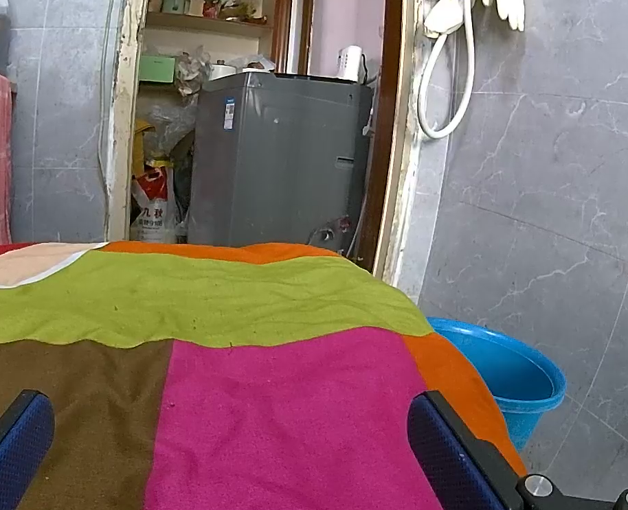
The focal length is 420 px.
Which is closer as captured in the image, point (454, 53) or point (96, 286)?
point (96, 286)

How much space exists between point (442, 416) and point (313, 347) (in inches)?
7.70

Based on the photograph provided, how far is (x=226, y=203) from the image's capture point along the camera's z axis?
133.4 cm

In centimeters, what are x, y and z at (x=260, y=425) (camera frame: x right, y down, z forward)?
(-2.6, 8.9, 20.5)

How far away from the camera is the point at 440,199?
1.14 metres

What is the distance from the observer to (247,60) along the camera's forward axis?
2.08 metres

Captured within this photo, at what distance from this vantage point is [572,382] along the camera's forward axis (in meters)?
0.73

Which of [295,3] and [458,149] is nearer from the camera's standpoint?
[458,149]

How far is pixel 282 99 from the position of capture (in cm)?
126.5

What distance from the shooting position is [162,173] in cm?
165.6

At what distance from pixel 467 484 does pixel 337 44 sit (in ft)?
6.13

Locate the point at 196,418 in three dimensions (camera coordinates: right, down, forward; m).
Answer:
(-0.059, 0.085, 0.201)

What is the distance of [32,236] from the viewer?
0.72 metres

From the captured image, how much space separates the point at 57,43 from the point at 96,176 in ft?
0.97

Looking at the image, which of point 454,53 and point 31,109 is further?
point 454,53

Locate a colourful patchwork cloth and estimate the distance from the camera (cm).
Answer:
(154, 427), 18.6 cm

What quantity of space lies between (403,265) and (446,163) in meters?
0.31

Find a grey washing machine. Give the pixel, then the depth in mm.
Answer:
(279,154), 1313 mm

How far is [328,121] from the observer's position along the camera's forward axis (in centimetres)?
136.1
